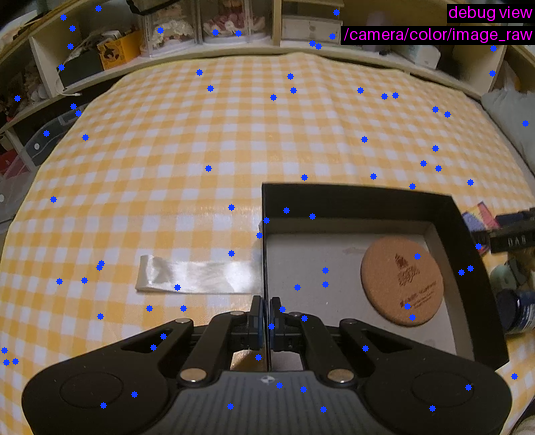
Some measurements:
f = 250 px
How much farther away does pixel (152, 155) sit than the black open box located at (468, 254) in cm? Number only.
11.4
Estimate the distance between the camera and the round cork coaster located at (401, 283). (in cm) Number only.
21.2
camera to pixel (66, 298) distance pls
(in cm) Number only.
19.4
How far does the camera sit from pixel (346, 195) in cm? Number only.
20.8
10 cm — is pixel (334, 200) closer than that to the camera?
No
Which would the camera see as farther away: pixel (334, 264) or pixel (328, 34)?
pixel (328, 34)
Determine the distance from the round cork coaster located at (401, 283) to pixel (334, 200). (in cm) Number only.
10.2
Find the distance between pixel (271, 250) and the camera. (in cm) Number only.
23.4
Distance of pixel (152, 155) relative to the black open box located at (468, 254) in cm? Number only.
38.3
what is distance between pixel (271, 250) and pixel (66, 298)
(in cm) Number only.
22.5
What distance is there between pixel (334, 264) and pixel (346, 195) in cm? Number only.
6.6
